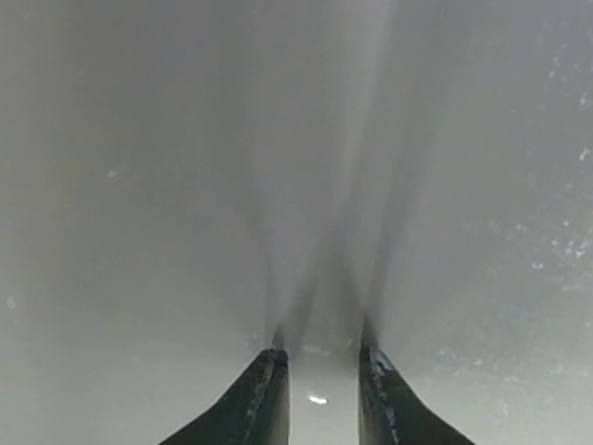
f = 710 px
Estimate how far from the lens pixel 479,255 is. About 13.3 centimetres
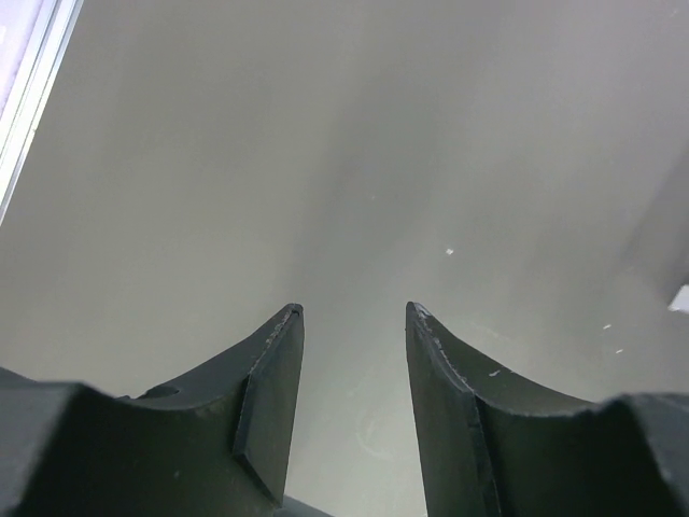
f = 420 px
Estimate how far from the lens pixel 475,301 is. About 31.2 centimetres
